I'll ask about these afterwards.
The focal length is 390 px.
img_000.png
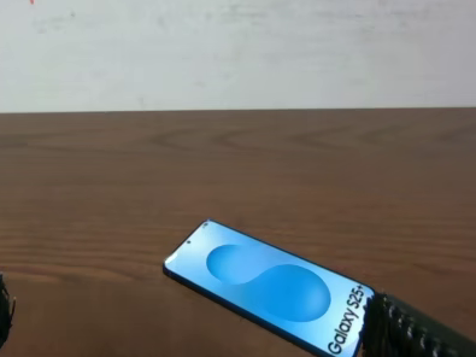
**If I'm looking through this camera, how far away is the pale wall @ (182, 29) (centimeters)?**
54.7

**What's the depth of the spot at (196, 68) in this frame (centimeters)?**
57.7

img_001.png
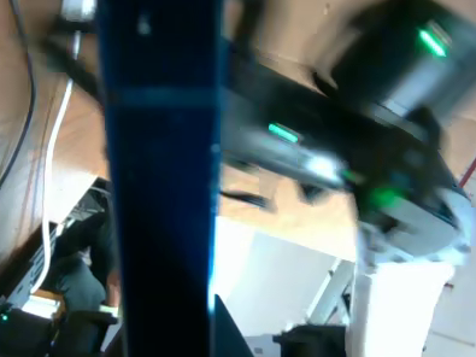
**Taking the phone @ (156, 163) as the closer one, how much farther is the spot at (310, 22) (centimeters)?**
76.8

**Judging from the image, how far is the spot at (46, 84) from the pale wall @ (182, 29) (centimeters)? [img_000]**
21.9

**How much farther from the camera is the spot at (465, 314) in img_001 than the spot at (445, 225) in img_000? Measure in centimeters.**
291.7

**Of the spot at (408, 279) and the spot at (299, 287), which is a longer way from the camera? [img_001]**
spot at (299, 287)

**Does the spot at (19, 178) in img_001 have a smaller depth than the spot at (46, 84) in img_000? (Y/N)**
Y

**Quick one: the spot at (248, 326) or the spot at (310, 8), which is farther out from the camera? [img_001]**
spot at (248, 326)

